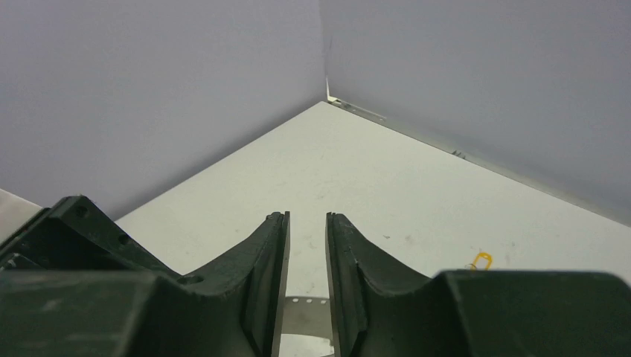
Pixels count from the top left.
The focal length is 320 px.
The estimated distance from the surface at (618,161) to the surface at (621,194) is 6.7 centimeters.
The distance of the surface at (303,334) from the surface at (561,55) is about 59.4 centimeters.
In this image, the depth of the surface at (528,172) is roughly 65.6 centimeters.
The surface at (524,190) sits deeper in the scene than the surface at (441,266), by 9.7 centimeters.
